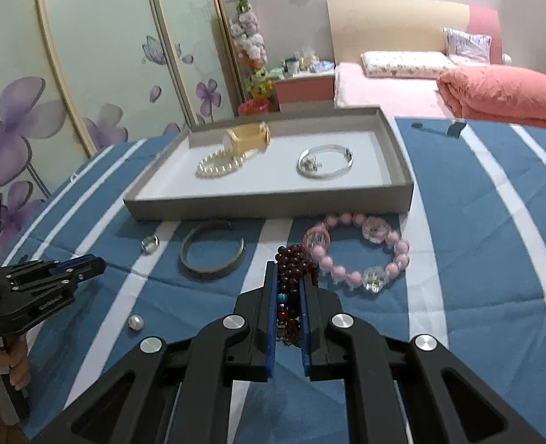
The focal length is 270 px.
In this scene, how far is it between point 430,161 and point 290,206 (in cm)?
19.1

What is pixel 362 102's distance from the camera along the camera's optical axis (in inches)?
47.62

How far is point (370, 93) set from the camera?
128.8cm

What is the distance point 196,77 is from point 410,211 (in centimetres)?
178.5

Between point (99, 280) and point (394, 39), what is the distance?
87.96 inches

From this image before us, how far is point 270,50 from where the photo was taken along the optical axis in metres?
1.926

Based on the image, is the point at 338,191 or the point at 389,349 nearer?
the point at 389,349

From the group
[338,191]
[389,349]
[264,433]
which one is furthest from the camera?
[338,191]

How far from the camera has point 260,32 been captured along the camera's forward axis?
72.00 inches

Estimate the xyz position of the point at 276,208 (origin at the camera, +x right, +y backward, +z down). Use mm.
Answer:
(3, -258, -13)

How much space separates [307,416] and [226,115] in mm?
2175

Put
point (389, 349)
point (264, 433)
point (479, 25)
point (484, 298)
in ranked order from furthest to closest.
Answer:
point (479, 25), point (484, 298), point (264, 433), point (389, 349)

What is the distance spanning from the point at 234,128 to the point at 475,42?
213.4cm

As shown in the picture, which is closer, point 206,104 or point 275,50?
point 206,104

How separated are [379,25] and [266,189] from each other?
80.03 inches

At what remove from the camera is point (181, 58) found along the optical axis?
140.0 cm

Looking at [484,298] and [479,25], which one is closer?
[484,298]

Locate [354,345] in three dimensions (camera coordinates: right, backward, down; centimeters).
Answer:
(2.1, -6.3, 3.3)

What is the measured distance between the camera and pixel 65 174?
784mm

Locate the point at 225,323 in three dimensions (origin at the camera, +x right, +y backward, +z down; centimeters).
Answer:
(-1.4, -7.6, 3.0)

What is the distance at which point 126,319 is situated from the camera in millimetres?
211

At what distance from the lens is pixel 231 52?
6.361ft

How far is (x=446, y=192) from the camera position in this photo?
9.55 inches
